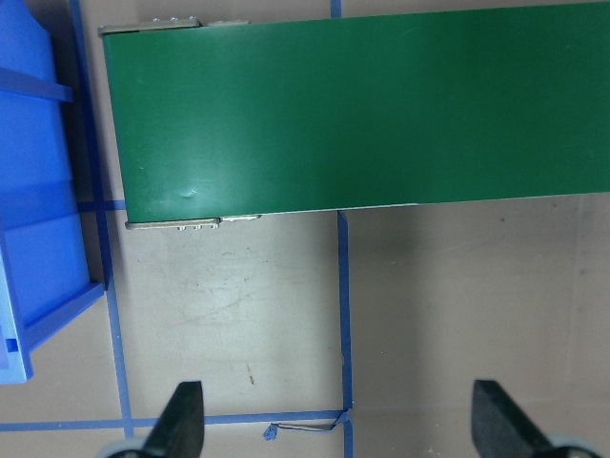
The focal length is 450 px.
### how far the surface at x=268, y=165 from the surface at x=209, y=358
Reply in plain English.
Around 23.0 cm, point to point.

### how far the surface at x=8, y=272 from the surface at x=546, y=215
Reply in plain English.
Around 47.5 cm, point to point.

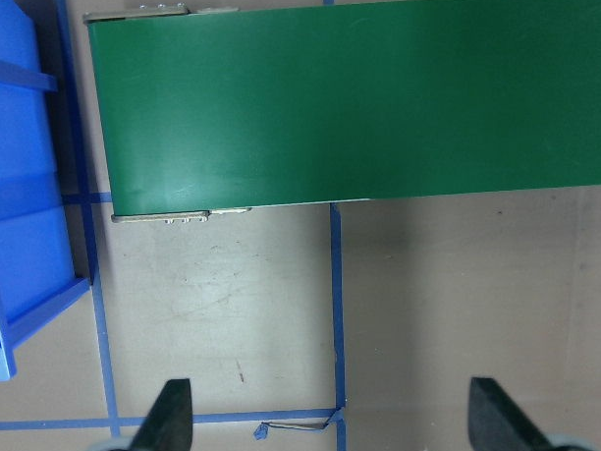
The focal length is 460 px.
### how far the surface at x=283, y=395 from the surface at x=232, y=384
Reply in plain English.
Around 5.5 cm, point to point.

### how far the surface at x=594, y=20 from the surface at x=349, y=428
Reply in plain English.
Around 44.3 cm, point to point.

